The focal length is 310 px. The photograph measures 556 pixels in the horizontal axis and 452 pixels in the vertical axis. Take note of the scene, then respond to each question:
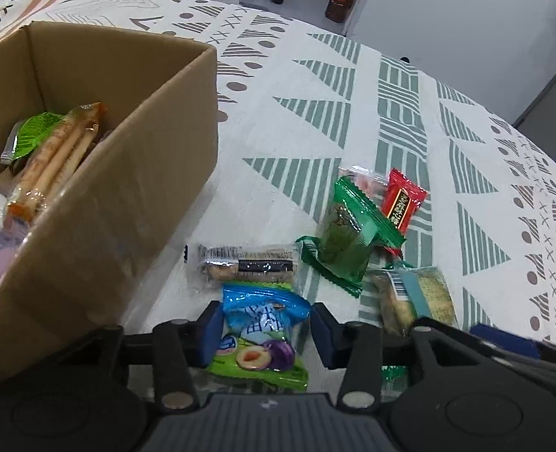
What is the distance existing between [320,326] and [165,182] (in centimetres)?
8.7

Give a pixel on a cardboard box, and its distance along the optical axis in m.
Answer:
(113,224), 0.094 m

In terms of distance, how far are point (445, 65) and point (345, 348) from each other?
146.6 cm

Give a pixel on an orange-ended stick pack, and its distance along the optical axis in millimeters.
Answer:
[57,157], 131 millimeters

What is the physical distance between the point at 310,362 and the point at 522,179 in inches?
14.06

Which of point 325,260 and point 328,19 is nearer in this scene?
point 325,260

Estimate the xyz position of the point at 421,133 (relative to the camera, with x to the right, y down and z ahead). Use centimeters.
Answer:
(15.0, -9.7, 28.9)

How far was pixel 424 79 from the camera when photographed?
0.356 meters

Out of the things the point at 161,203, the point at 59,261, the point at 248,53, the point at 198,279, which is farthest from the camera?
the point at 248,53

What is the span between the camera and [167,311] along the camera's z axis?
15.2 centimetres

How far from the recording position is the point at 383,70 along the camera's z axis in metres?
0.342

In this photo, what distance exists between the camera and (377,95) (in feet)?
1.011

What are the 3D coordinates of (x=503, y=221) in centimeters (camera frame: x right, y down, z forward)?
(23.2, -0.7, 25.6)

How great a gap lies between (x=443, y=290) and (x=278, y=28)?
0.349 metres

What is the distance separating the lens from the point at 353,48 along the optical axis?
353mm

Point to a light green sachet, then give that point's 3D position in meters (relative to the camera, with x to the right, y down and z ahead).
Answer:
(32,133), at (-0.158, -0.062, 0.147)

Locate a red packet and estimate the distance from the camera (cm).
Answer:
(402, 199), 21.9 cm

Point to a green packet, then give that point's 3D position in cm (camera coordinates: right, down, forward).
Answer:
[344,236], at (3.6, 0.6, 16.9)

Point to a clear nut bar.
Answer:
(248, 265)

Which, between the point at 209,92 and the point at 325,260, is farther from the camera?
the point at 325,260

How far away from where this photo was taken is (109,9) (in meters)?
0.314

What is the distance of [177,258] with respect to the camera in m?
0.168

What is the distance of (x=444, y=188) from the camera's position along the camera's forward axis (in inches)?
10.03
